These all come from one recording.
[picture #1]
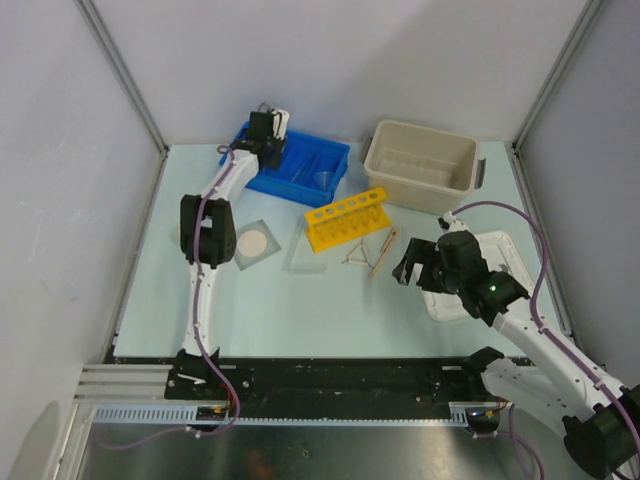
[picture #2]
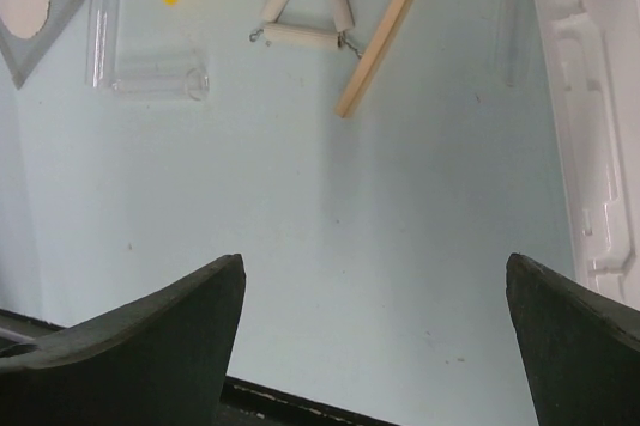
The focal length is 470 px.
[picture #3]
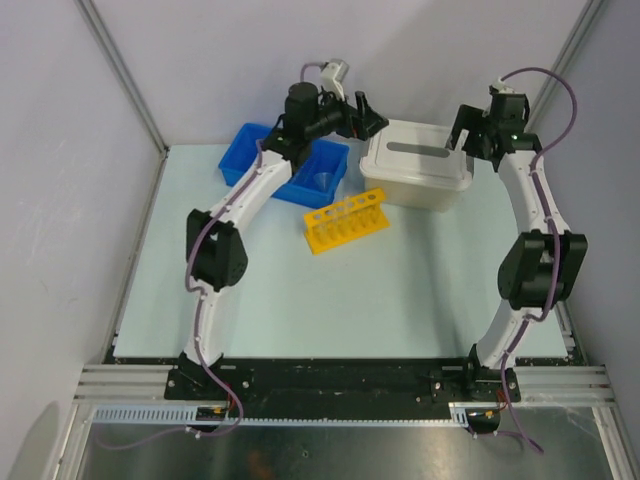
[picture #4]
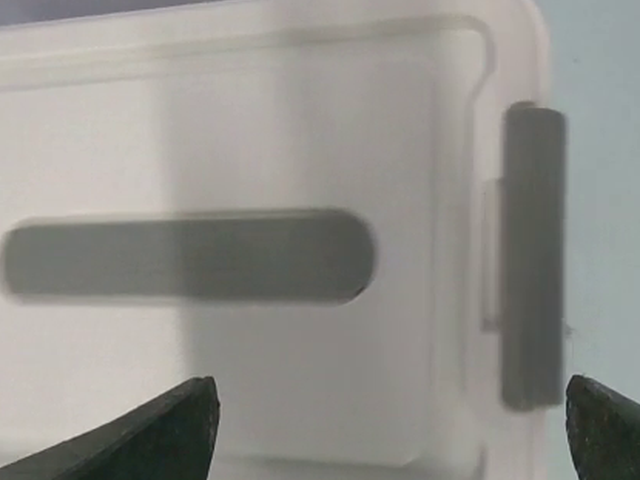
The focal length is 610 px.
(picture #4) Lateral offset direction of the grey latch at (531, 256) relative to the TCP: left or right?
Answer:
right
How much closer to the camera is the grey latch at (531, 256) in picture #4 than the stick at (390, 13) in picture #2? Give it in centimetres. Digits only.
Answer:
4.1
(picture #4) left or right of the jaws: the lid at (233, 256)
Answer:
left
